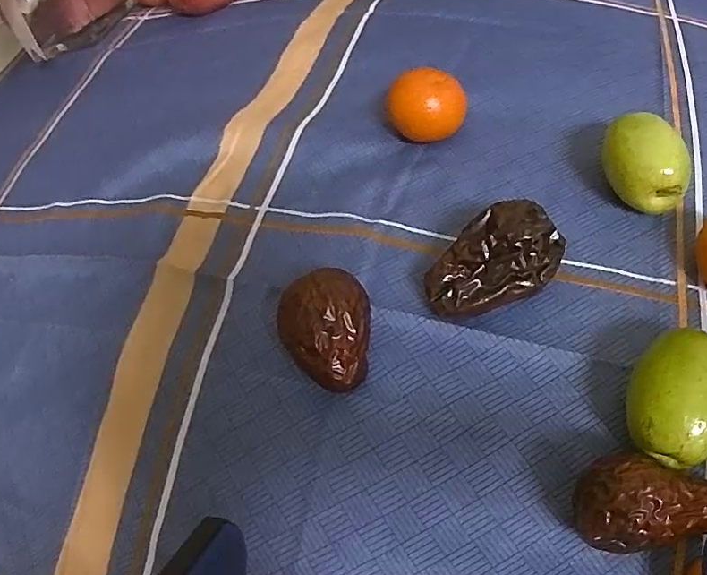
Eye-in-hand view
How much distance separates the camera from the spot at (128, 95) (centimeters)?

36 cm

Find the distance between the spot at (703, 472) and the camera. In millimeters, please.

152 mm

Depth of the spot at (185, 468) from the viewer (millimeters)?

199 mm

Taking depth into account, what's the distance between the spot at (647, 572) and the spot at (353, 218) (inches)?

7 in

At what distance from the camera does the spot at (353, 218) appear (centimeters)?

24 cm

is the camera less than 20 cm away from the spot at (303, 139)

no

